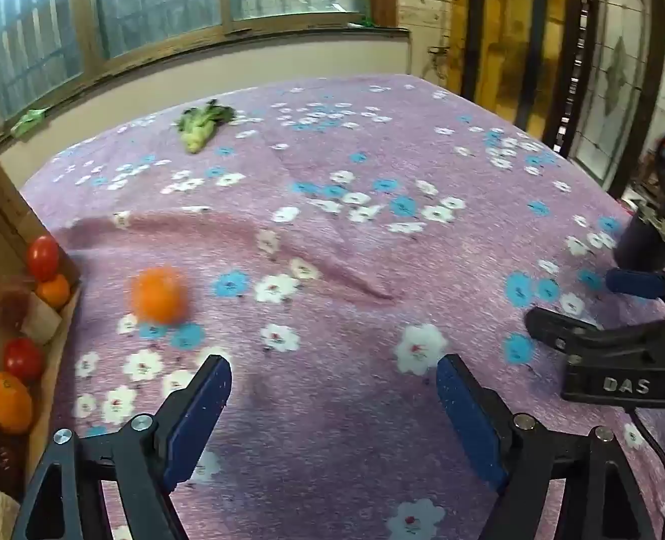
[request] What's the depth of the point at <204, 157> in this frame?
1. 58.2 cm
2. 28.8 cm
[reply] 2
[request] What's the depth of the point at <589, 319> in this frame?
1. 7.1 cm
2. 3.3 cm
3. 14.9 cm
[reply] 3
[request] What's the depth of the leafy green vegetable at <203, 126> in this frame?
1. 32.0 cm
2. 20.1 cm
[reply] 1
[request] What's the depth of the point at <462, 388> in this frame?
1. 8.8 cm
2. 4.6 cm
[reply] 1
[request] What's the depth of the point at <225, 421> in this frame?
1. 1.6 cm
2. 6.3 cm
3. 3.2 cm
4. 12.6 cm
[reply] 4
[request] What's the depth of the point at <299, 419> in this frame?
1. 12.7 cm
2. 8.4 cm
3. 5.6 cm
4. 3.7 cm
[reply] 1
